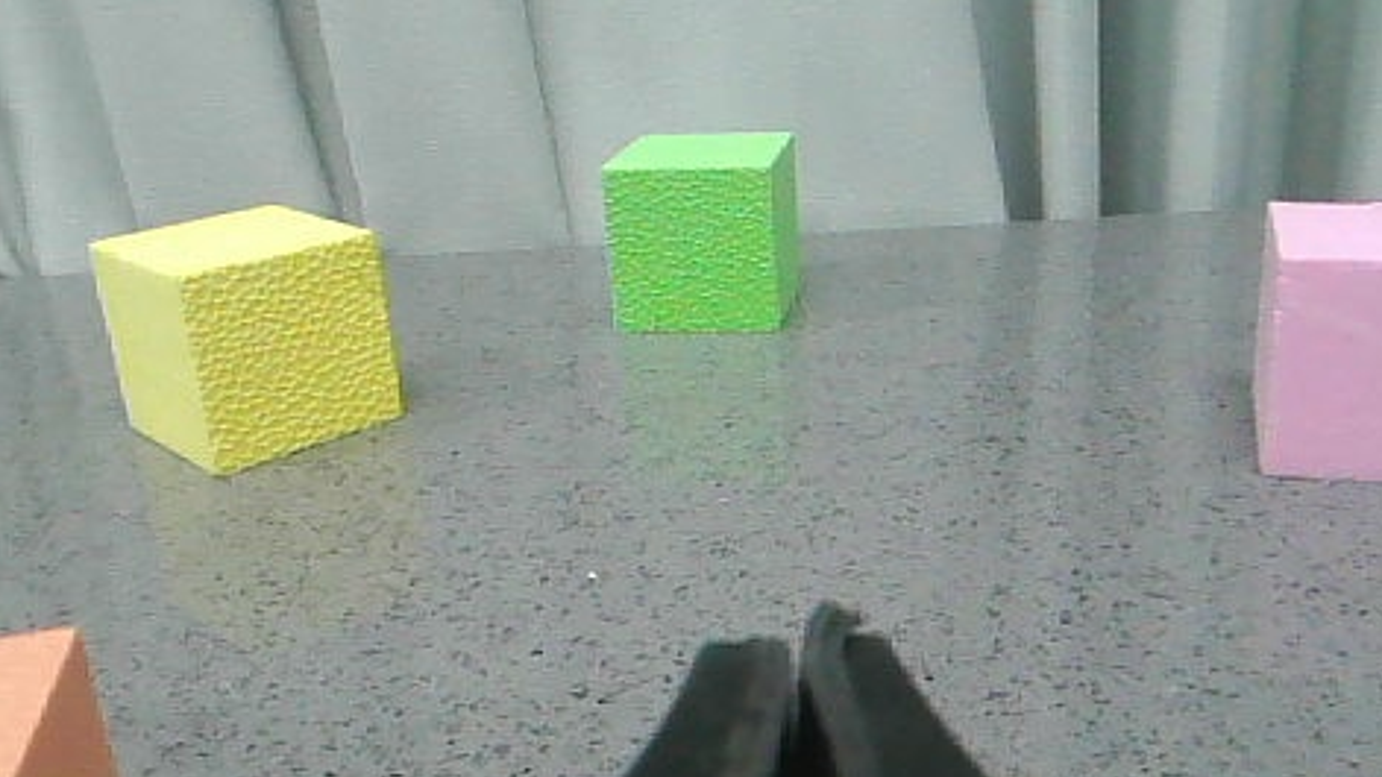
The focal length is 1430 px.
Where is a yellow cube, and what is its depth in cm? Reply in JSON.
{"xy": [250, 318], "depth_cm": 40.9}
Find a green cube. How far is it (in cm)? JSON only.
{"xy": [702, 206], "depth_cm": 49.9}
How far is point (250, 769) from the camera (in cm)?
27.9
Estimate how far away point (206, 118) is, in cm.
61.5
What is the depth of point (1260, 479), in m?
0.38
